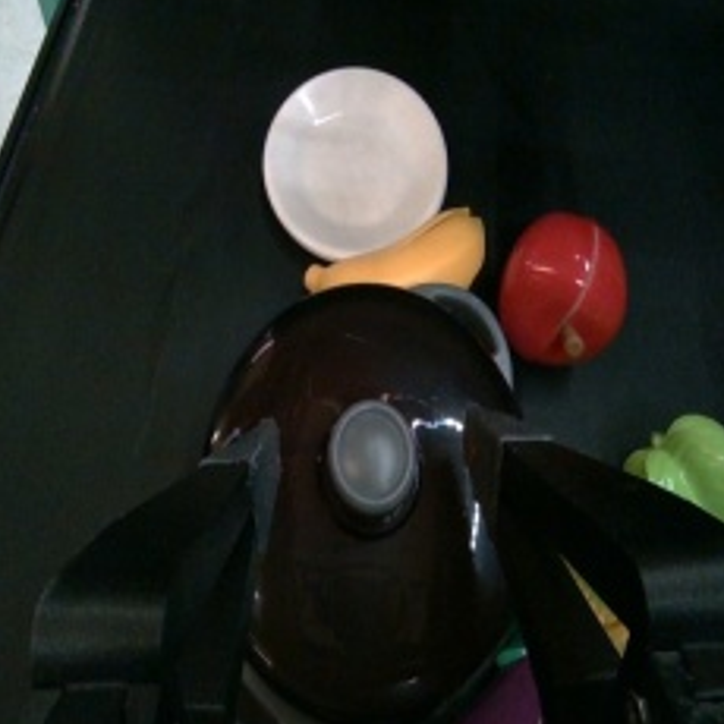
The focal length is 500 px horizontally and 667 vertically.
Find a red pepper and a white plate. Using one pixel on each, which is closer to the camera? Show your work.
Red pepper: at (565, 284), depth ≈ 21.1 cm
White plate: at (363, 158), depth ≈ 28.1 cm
Depths: 21.1 < 28.1
Closer: red pepper
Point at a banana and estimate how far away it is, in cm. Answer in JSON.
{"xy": [401, 265], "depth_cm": 23.4}
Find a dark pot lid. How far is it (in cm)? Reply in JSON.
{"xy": [369, 505], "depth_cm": 12.7}
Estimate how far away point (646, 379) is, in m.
0.243
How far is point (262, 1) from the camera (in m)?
0.323
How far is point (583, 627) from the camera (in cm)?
10.6
